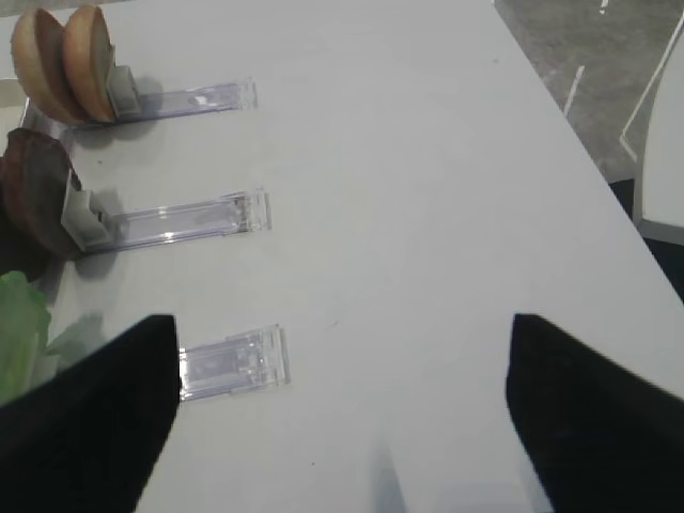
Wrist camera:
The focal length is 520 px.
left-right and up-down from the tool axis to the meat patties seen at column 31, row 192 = 7.7 in left and 1.0 in down
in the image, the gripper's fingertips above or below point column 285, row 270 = below
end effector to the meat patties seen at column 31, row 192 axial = 8.4 in
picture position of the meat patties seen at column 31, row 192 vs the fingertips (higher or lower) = higher
